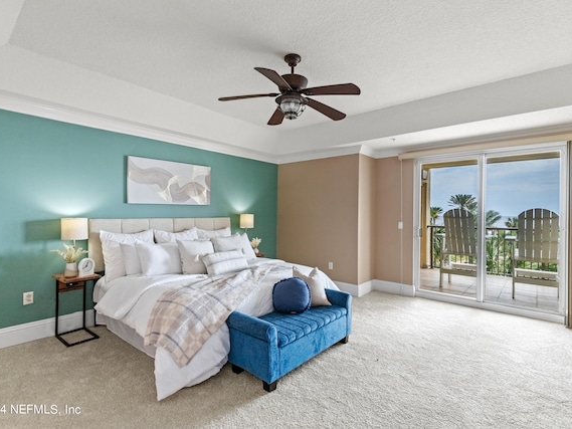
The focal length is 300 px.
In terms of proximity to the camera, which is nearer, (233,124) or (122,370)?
(122,370)

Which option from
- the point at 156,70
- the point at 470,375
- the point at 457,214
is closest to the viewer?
the point at 470,375

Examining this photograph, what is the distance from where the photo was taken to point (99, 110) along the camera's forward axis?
347cm

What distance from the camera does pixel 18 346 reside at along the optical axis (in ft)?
10.1

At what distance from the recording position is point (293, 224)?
5.81m

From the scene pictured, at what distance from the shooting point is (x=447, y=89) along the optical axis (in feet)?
11.4

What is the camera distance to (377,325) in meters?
3.69

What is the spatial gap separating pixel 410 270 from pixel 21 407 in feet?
15.9

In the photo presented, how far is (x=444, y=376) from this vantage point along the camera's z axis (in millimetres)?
2539

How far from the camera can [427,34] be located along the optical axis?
7.84 feet

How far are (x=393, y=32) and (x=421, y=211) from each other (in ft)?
10.8

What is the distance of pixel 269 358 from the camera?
2252mm

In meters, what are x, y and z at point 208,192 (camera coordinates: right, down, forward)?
(-1.25, -0.36, 4.86)

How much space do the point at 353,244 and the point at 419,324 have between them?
1.62 m

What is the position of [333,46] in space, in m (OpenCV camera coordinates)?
(0.41, -1.46, 2.60)

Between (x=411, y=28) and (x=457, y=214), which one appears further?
(x=457, y=214)

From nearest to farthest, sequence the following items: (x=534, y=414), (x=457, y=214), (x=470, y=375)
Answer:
(x=534, y=414)
(x=470, y=375)
(x=457, y=214)

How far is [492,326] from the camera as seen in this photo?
3.65m

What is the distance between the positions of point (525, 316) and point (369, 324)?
216cm

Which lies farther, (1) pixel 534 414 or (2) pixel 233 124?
(2) pixel 233 124

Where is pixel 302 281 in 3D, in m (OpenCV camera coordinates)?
(0.16, 0.66, 2.93)

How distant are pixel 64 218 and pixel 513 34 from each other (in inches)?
181

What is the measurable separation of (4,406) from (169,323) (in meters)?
1.19
